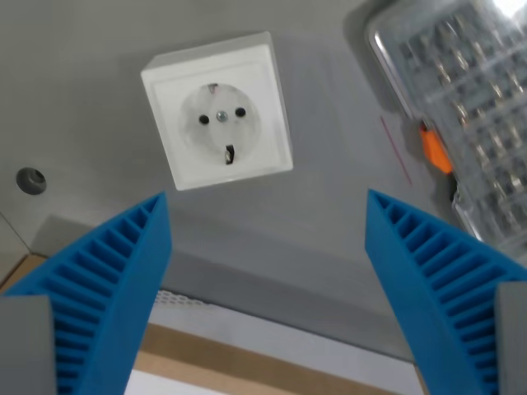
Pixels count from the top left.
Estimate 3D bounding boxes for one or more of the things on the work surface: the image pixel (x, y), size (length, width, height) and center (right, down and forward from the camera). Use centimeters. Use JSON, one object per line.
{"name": "white power socket", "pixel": [218, 109], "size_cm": [6.2, 6.1, 5.0], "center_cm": [-2.0, -4.7, 25.9]}

